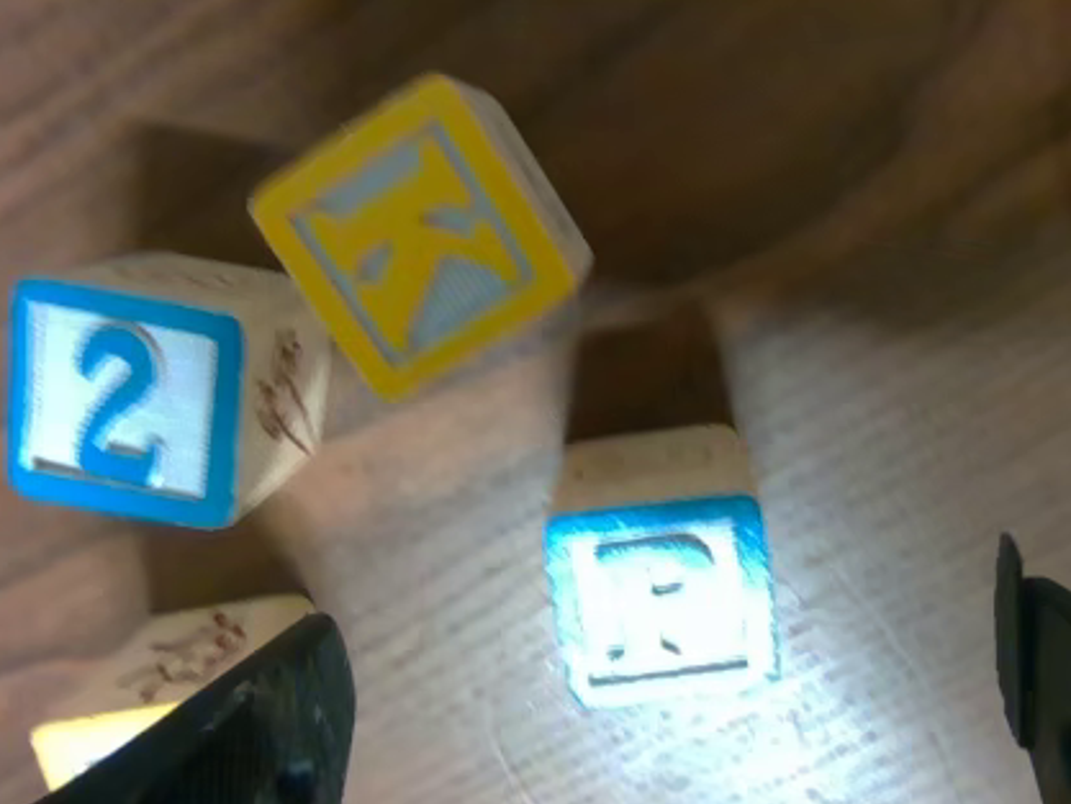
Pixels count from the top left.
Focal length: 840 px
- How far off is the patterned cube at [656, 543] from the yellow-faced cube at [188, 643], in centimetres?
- 8.3 centimetres
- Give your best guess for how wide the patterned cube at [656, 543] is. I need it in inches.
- 1.2 inches
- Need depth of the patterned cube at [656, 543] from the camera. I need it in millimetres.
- 111 millimetres
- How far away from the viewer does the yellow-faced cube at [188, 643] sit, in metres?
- 0.135 metres
